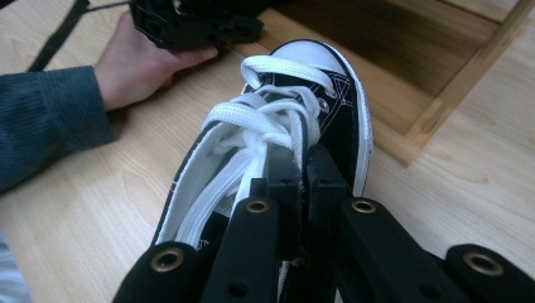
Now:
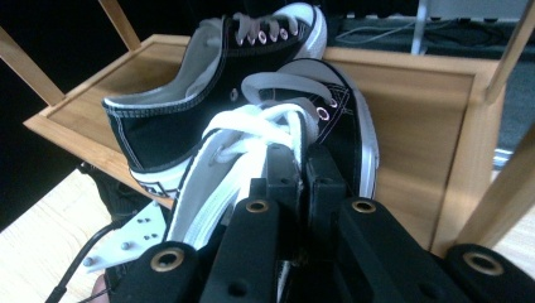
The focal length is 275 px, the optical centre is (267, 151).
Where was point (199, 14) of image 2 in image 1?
out of view
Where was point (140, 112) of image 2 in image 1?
out of view
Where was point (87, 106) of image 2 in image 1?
out of view
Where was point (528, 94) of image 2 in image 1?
out of view
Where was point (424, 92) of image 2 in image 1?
out of view
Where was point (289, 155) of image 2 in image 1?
moved
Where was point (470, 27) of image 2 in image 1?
out of view
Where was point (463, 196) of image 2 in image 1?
out of view
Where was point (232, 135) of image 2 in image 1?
moved
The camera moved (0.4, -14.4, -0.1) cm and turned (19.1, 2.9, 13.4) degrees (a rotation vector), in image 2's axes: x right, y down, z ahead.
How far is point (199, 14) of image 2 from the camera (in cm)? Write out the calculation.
Match in image 1: out of view, so can't triangulate
Depth by eye ≈ 139.3 cm
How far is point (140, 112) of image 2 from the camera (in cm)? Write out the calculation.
Match in image 1: out of view, so can't triangulate
Depth by eye ≈ 15.9 cm
